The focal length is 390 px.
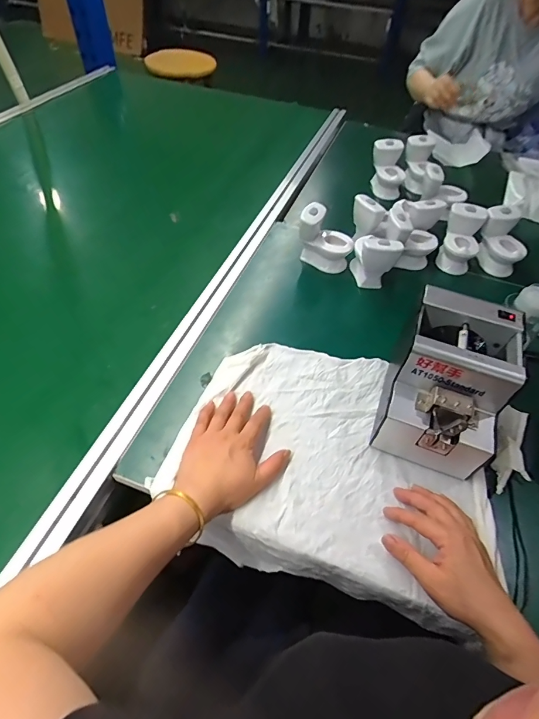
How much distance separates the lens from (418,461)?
19.99 inches

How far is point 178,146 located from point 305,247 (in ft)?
4.488

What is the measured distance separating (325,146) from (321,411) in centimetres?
81.2

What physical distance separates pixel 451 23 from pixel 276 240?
35.09 inches

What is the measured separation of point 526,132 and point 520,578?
1428 mm

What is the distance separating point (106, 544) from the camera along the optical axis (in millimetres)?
339

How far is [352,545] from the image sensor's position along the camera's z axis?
44.6 centimetres

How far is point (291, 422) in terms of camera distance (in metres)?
0.531

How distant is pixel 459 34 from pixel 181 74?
3.306 ft

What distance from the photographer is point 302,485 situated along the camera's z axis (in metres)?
0.484

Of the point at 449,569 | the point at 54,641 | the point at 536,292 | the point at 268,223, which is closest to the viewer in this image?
the point at 54,641

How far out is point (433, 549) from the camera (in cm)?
41.1

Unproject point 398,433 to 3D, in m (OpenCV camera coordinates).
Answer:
(0.166, 0.095, 0.505)

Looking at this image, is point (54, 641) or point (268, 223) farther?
point (268, 223)

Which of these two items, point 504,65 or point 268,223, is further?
point 504,65

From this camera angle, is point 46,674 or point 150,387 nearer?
point 46,674

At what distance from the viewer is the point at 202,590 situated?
0.496 metres

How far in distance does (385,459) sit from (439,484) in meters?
0.072

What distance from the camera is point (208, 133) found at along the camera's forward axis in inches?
63.44

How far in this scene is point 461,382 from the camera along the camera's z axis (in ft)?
1.493

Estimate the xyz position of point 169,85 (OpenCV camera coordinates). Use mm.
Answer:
(-395, -1084, 1558)

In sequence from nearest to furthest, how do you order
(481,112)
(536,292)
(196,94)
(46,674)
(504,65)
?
(46,674) < (536,292) < (504,65) < (481,112) < (196,94)

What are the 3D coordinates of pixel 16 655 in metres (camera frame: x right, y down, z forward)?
(-0.157, 0.184, 0.244)
